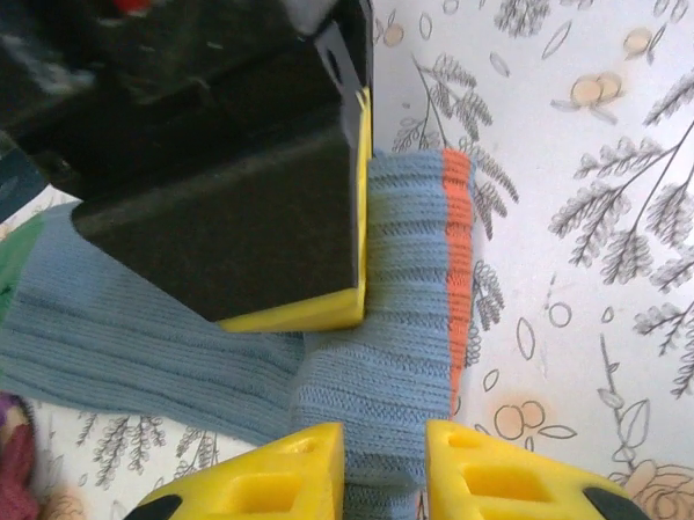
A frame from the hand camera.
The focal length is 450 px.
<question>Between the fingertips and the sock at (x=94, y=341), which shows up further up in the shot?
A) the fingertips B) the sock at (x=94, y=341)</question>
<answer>B</answer>
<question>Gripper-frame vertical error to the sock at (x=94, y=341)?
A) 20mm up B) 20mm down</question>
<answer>B</answer>
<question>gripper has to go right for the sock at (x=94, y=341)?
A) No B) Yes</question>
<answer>A</answer>
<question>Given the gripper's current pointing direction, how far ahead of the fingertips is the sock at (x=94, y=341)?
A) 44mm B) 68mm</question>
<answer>B</answer>
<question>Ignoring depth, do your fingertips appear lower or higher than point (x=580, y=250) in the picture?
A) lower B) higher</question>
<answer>A</answer>
